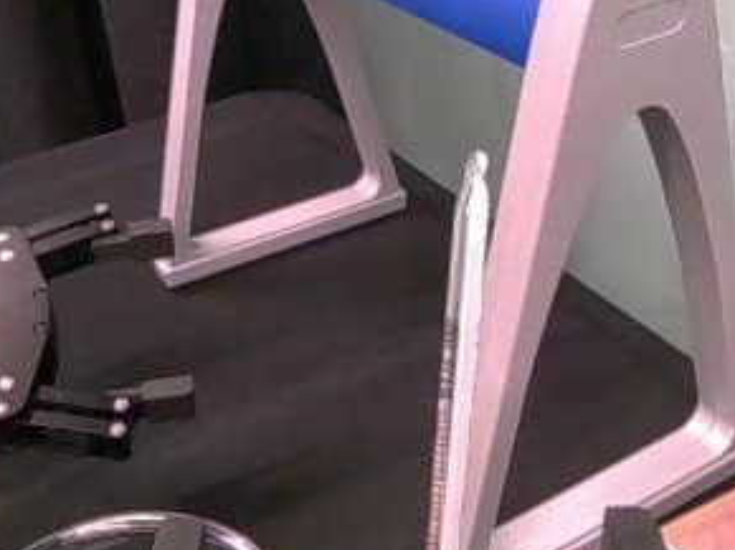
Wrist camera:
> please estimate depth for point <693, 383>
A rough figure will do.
48 cm.
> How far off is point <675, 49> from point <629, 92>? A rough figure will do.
Just about 2 cm.
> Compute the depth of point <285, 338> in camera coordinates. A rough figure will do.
54 cm or so.
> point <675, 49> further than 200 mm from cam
yes
